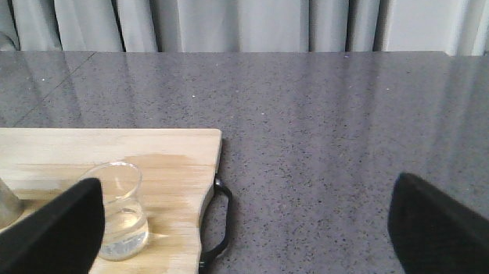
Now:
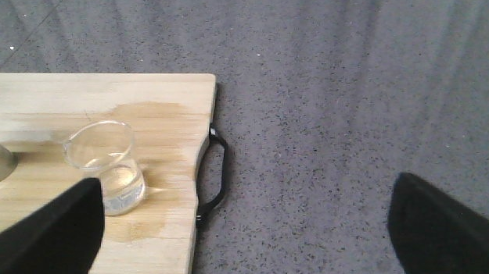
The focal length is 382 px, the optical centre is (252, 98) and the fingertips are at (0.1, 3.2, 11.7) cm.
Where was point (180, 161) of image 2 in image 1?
[185, 209]
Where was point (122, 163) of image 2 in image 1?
[128, 207]
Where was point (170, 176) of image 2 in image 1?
[175, 222]
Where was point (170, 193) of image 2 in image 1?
[173, 240]
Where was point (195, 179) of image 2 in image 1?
[199, 226]
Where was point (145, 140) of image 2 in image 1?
[151, 189]
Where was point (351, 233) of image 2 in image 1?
out of view
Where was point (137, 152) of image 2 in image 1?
[143, 200]
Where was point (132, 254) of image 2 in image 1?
out of view
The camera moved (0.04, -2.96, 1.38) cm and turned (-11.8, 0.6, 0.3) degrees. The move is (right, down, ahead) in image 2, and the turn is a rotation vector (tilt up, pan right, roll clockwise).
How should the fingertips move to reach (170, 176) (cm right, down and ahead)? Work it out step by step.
In image 1: (175, 222)
Lens distortion: small
With the camera's turn undone = (175, 222) rotated by (11.8, -0.6, -0.3) degrees = (175, 140)
Disparity in y = 140 - 176 = -36 px
Pixels from centre = 140 - 98 = 42 px
Depth = (focal length · move down - pixels from centre · move ahead) / disparity = (382 · (-2.96) - 42 · 1.38) / (-36) = (-1130.72 - 57.96) / (-36) = -1188.68 / (-36) = 33.0 cm
Right of the camera = (x - centre x) · depth / focal length = (170 - 252) · 33.0 / 382 = -7.1 cm
Down from the camera = (y - centre y) · depth / focal length = (176 - 98) · 33.0 / 382 = 6.7 cm
From the fingertips = (right, down, depth) - fingertips = (-7.1, 6.7, 33.0) - (0.1, 3.2, 11.7) = (-7.2, 3.5, 21.3) cm
If I closed now, would that point be between the fingertips? no
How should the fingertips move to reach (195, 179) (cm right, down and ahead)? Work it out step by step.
In image 1: (199, 226)
Lens distortion: small
With the camera's turn undone = (199, 226) rotated by (11.8, -0.6, -0.3) degrees = (198, 143)
Disparity in y = 143 - 179 = -36 px
Pixels from centre = 143 - 98 = 45 px
Depth = (focal length · move down - pixels from centre · move ahead) / disparity = (382 · (-2.96) - 45 · 1.38) / (-36) = (-1130.72 - 62.1) / (-36) = -1192.82 / (-36) = 33.1 cm
Right of the camera = (x - centre x) · depth / focal length = (195 - 252) · 33.1 / 382 = -4.9 cm
Down from the camera = (y - centre y) · depth / focal length = (179 - 98) · 33.1 / 382 = 7.0 cm
From the fingertips = (right, down, depth) - fingertips = (-4.9, 7.0, 33.1) - (0.1, 3.2, 11.7) = (-5.0, 3.8, 21.4) cm
If I closed now, would that point be between the fingertips? no
